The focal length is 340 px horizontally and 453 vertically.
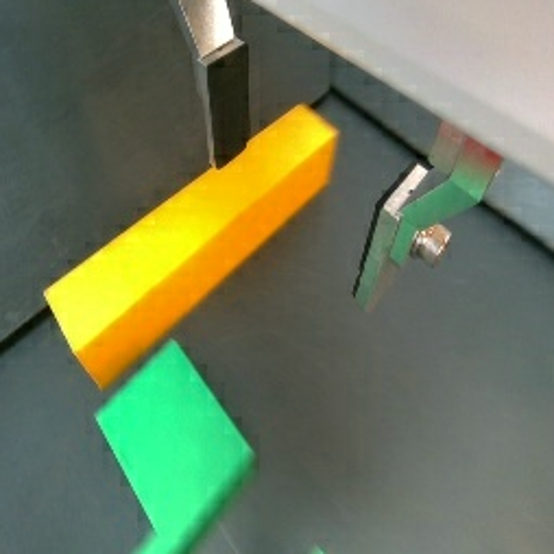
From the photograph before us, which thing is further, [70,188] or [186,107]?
[186,107]

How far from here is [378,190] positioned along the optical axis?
282mm

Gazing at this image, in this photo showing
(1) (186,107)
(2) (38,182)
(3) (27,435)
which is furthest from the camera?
(1) (186,107)

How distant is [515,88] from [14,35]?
0.245 meters

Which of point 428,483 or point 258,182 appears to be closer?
point 428,483

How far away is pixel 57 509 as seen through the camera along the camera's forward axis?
0.166m

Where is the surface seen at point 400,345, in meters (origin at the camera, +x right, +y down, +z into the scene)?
(0.078, 0.033, 0.218)

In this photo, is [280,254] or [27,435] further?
[280,254]

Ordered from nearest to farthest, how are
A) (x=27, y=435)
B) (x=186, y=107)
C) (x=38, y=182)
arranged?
1. (x=27, y=435)
2. (x=38, y=182)
3. (x=186, y=107)

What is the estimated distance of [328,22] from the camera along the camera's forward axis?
68mm

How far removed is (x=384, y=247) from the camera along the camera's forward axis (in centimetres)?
11.9

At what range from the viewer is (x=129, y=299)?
0.180 metres

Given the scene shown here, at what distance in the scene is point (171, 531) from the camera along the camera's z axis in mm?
138

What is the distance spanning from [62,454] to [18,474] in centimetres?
2.1

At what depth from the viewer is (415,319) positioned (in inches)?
8.95

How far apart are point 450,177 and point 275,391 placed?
0.443 feet

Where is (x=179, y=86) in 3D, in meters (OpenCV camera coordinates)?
(-0.071, -0.104, 0.247)

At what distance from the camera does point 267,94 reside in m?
0.287

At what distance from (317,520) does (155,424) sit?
8.7 centimetres

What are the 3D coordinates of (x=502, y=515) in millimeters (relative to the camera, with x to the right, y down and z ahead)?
(116, 92, 176)

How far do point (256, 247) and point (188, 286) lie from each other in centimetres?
5.8

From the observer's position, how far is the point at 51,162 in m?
0.204

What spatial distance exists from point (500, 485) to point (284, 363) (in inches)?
4.95
